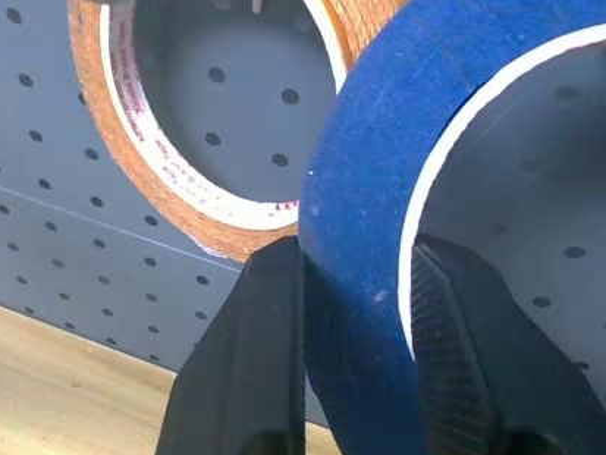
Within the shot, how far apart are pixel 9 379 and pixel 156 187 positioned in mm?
161

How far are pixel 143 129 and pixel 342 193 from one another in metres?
0.09

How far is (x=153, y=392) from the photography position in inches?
11.09

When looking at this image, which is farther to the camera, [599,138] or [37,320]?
[37,320]

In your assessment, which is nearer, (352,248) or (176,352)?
(352,248)

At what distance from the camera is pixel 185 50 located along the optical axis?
0.17 metres

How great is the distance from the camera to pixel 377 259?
94 mm

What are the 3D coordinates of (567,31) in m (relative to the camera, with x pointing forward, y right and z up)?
(0.088, 0.041, 0.030)

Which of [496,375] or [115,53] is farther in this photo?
[115,53]

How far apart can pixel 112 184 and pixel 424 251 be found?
6.29 inches

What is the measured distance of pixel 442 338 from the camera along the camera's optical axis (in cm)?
7.9

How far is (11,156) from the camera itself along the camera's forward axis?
0.744 feet

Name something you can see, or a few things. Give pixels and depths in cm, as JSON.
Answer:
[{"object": "blue tape", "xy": [374, 216], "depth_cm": 9.3}]

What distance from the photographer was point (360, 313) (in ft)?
0.31

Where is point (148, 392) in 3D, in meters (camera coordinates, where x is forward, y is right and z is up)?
(0.281, -0.074, -0.079)

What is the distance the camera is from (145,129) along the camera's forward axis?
0.552ft

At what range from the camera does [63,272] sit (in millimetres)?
265

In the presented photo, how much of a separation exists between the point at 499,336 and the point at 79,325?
256mm
